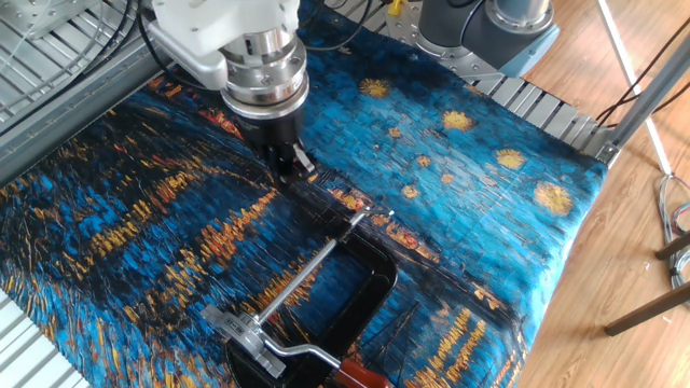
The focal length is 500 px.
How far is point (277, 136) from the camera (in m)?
0.520
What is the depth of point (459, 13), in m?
0.908
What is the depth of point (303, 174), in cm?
55.1
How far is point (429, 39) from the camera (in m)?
0.997
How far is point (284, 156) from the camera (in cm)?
56.2
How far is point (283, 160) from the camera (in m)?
0.572
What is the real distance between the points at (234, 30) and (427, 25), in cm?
65.1
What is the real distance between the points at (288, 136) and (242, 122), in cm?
5.0
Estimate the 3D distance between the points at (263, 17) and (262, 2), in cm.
1.3
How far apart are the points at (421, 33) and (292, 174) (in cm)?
57.8
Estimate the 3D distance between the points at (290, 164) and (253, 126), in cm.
10.8
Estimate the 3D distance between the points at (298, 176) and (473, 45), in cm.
52.6
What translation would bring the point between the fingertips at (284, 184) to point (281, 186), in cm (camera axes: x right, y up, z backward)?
-0.1, -0.3, 1.5
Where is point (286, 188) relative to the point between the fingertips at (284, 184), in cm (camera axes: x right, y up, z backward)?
0.5, -0.4, 1.9
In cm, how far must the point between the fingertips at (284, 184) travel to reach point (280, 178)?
3.0
